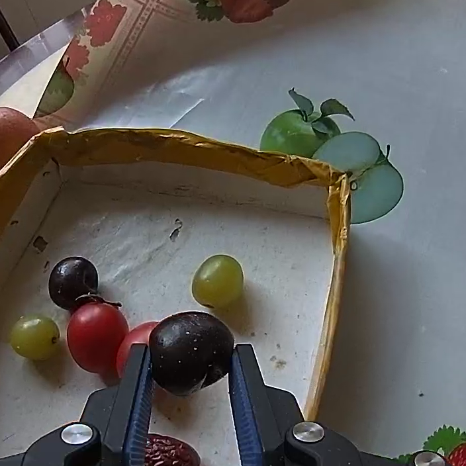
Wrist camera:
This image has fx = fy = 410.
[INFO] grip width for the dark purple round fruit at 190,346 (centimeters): 2.4
